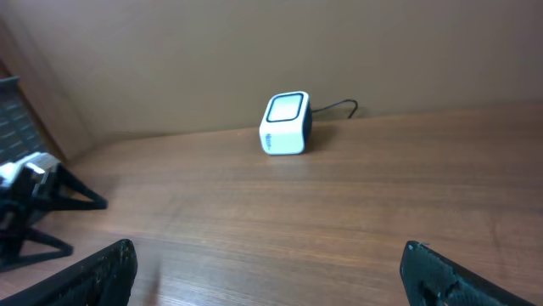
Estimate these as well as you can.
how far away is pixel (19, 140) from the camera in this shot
roughly 571 millimeters
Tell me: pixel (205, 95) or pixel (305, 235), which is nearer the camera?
pixel (305, 235)
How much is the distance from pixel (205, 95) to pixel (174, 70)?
roughly 104 millimeters
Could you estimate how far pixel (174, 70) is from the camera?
roughly 728 millimeters
